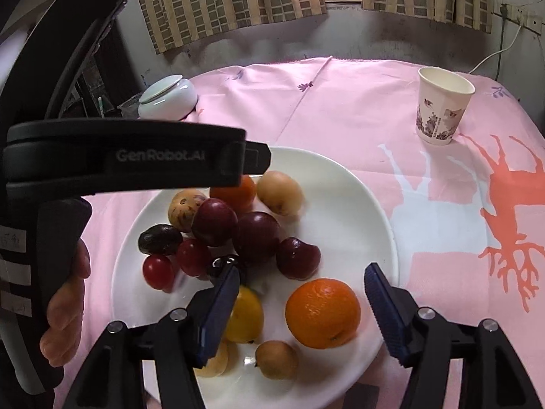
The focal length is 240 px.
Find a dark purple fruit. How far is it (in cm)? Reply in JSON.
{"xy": [298, 259], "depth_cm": 16.5}
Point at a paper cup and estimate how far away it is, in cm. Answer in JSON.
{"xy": [445, 93], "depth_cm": 19.4}
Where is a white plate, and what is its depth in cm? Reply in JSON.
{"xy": [343, 219], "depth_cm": 19.6}
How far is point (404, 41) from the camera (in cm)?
69.2
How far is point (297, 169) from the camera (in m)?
0.229
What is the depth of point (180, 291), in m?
0.184
